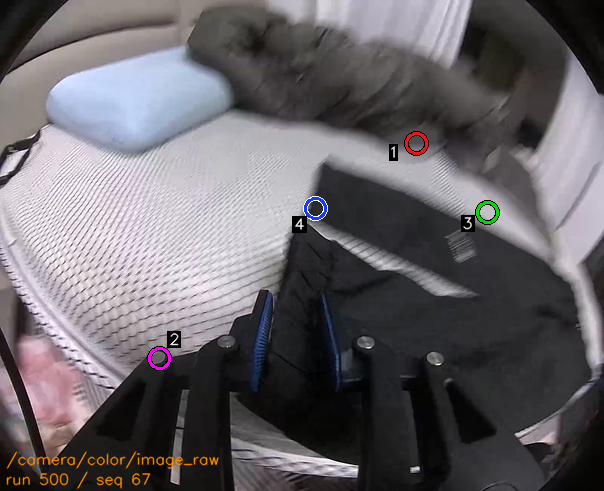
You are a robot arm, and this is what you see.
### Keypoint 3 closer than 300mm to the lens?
No.

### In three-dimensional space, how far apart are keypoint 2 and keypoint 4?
297mm.

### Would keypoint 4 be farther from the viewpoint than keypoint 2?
Yes.

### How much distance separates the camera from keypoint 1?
622mm.

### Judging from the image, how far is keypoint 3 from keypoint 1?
309mm.

